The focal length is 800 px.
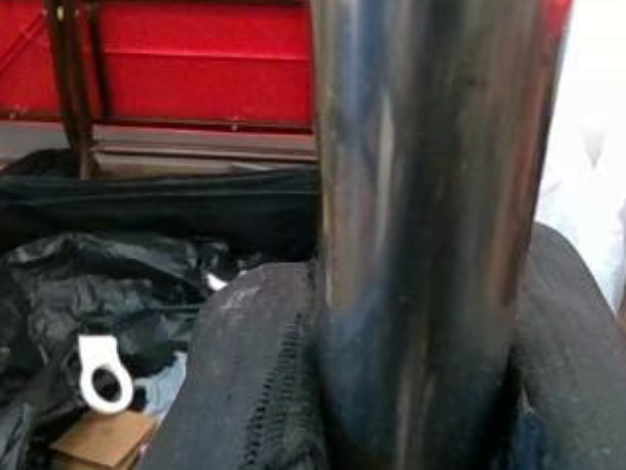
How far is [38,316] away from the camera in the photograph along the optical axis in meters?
0.94

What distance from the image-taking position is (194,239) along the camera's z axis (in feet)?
3.26

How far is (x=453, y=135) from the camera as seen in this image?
0.10 metres

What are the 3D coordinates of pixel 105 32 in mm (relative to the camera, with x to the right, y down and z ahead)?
(-296, -288, 1124)

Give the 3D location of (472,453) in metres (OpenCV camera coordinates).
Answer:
(0.015, 0.020, 0.078)

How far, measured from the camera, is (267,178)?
95.7cm

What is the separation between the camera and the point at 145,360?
0.95 meters

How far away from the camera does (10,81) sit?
118.5 cm

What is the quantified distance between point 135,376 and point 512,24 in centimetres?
91.4

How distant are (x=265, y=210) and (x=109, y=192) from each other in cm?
18.5

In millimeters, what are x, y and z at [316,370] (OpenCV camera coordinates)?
(0, 12, 77)

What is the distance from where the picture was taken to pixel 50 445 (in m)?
0.88

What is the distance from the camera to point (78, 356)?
36.56 inches

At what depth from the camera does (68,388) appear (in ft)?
2.87
